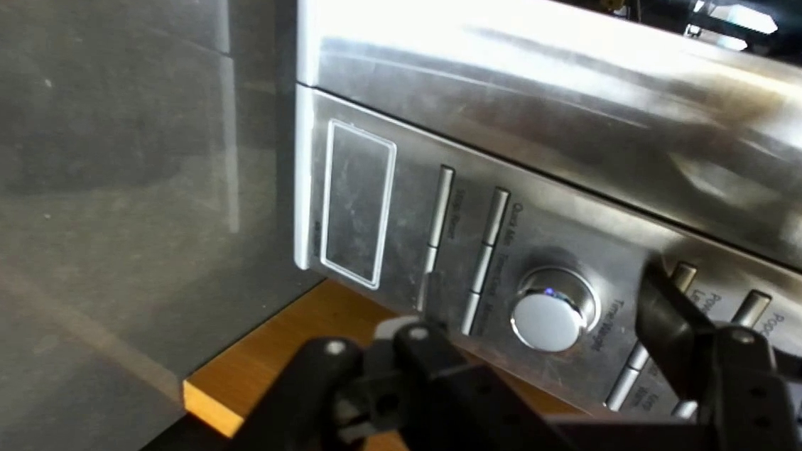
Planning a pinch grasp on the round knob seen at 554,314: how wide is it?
2.7 centimetres
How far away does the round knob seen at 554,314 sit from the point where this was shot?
17.1 centimetres
